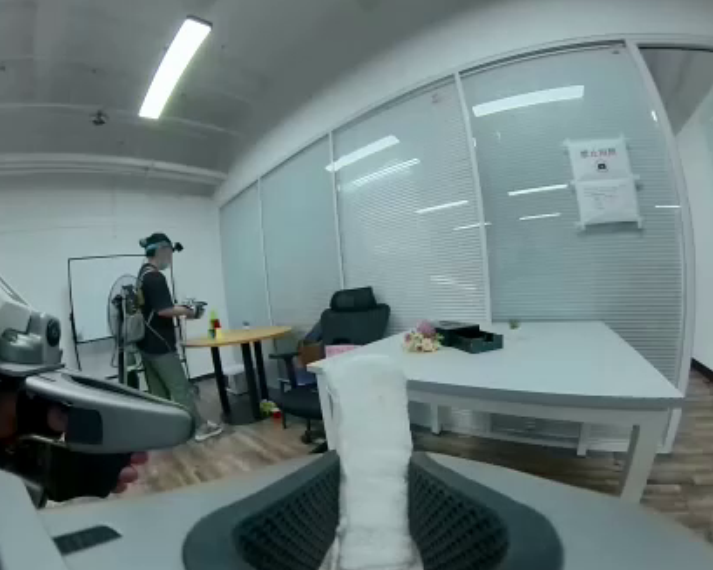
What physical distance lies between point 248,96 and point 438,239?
314.8 cm

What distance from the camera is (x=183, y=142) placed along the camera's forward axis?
3409 mm

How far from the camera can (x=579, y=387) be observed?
0.424 metres

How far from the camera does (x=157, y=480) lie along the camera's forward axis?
1170 mm

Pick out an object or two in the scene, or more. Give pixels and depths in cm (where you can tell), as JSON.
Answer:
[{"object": "small white roll", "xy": [373, 457], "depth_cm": 9.1}, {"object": "box", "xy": [471, 337]}]

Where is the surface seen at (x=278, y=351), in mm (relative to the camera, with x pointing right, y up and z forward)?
(-873, -717, 2786)

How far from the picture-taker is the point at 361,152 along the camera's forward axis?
2036mm

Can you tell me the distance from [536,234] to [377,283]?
1.110m

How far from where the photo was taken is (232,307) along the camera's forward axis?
3432mm

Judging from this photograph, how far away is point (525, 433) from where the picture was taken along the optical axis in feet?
4.229

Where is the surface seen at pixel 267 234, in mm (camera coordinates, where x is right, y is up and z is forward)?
(-971, 565, 2838)

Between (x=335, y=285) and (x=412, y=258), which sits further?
(x=335, y=285)

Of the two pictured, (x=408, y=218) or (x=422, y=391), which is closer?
(x=422, y=391)

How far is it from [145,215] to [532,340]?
4.216 m

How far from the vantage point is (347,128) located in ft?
6.977

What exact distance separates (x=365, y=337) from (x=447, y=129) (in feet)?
4.940

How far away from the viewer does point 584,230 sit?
1127 millimetres

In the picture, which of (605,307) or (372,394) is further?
(605,307)
